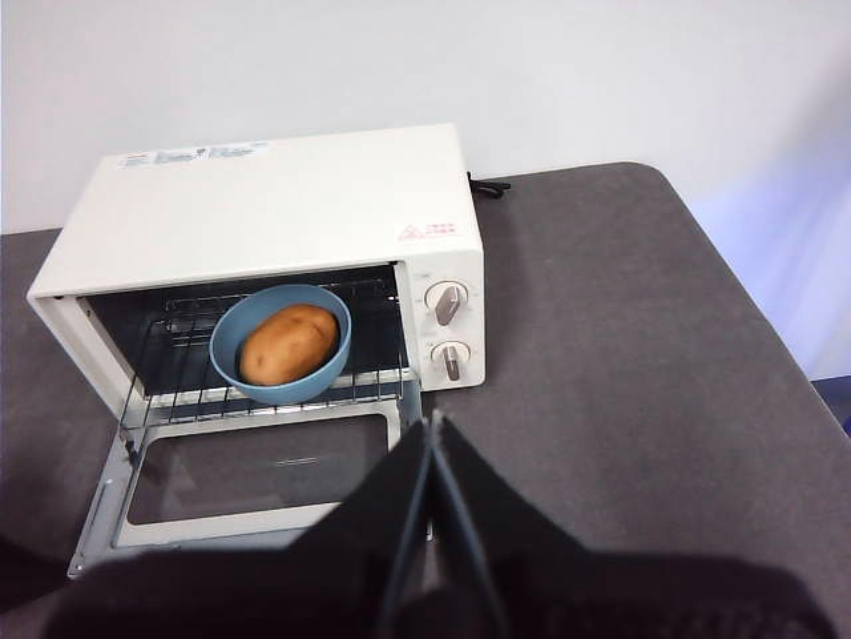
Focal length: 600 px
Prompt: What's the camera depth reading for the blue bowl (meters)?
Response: 0.516 m

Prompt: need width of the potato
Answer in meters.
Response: 0.059 m

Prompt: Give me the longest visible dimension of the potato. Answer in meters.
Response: 0.091 m

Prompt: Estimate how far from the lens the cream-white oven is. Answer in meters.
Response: 0.531 m

